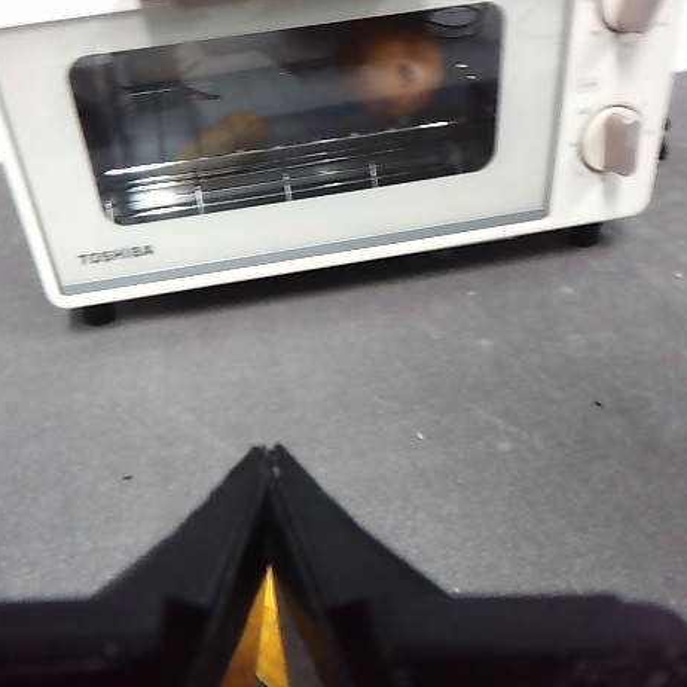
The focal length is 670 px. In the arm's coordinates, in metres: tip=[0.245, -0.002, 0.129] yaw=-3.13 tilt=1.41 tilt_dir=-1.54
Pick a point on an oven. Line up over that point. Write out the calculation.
Oven: at (217, 128)
Spot straight below the gripper: below the picture
Error right in the picture ~ -0.027 m
Error up in the picture ~ 0.268 m
Picture right, in the arm's axes = (cos(yaw), sin(yaw)) = (cos(-3.13), sin(-3.13)) = (-1.000, -0.012)
Picture up, in the arm's axes = (-sin(yaw), cos(yaw)) = (0.012, -1.000)
Move = error right * picture right + error up * picture up = -0.027 * (-1.000, -0.012) + 0.268 * (0.012, -1.000) = (0.030, -0.268) m
New position = tip + move = (0.245, -0.002) + (0.030, -0.268) = (0.275, -0.270) m
Length of the move = sqrt(0.030**2 + (-0.268)**2) = 0.270 m
Already lined up (within 0.02 m)? 0.270 >= 0.02, so no
